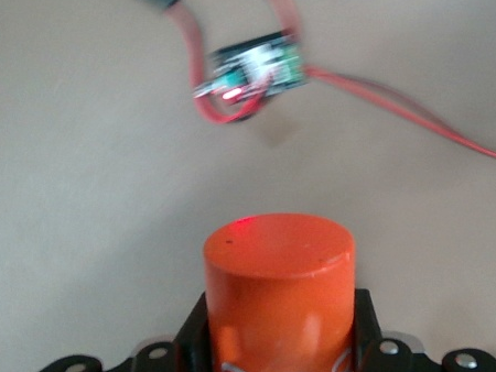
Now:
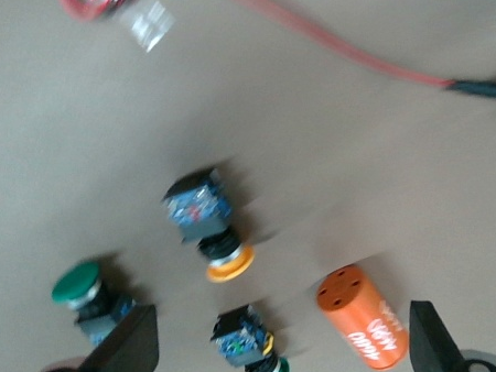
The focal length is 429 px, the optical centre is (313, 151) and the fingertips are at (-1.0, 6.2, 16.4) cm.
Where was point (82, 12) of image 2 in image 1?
[217, 118]
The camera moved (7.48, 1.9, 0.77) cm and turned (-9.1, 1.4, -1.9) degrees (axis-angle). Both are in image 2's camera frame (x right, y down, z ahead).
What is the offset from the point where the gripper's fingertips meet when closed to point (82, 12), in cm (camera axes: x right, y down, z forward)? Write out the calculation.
Match in image 1: (217, 118)
Lens distortion: small
Corrected for the turn = (217, 118) rotated by (9.1, -1.4, 1.9) degrees = (206, 44)
Parallax in x = 206 − 82 = 124 px
Pixels from centre = 206 − 313 = -107 px
Depth = (focal length × move right − pixels from centre × move ahead) / parallax = (429 × 7.48 − (-107) × 0.77) / 124 = (3208.92 − (-82.39)) / 124 = 3291.31 / 124 = 26.5 cm
Right of the camera ≈ -14.4 cm
Down from the camera ≈ -8.7 cm
From the fingertips = (right, down, depth) − fingertips = (-14.4, -8.7, 26.5) − (-1.0, 6.2, 16.4) = (-13.4, -14.9, 10.1) cm
Is that point where the fingertips would close? no
